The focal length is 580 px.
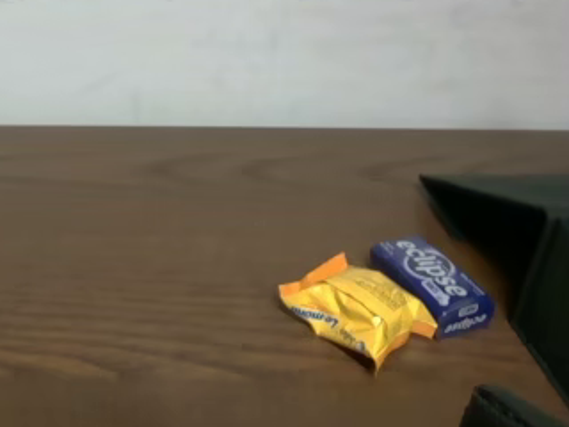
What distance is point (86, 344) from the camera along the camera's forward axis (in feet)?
1.070

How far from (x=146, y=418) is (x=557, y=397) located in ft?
0.720

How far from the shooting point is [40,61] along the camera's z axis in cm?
55.2

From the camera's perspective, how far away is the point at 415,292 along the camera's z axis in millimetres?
371

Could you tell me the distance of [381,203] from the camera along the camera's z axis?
0.497 meters

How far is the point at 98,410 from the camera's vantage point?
28.9 centimetres

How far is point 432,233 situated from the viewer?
46.6 centimetres

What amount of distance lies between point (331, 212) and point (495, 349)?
165mm

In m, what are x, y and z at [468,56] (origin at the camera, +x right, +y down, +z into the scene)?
(0.180, -0.157, 0.611)

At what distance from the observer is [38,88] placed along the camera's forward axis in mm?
567

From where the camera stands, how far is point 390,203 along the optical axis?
1.636 ft

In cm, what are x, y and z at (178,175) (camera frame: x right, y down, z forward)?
(-9.6, -3.4, 51.2)

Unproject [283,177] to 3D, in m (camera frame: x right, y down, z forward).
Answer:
(-0.003, -0.033, 0.524)

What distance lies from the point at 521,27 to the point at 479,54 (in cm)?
4.4

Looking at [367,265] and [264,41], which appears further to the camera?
[264,41]

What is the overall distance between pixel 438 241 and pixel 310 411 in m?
0.199

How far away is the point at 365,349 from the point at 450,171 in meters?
0.276

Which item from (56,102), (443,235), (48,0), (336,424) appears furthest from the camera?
(56,102)

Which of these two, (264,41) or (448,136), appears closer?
(264,41)

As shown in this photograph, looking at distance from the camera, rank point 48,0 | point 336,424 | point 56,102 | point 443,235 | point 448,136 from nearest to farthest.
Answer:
point 336,424 → point 443,235 → point 48,0 → point 56,102 → point 448,136

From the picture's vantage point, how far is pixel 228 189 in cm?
49.7

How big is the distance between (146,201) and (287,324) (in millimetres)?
175
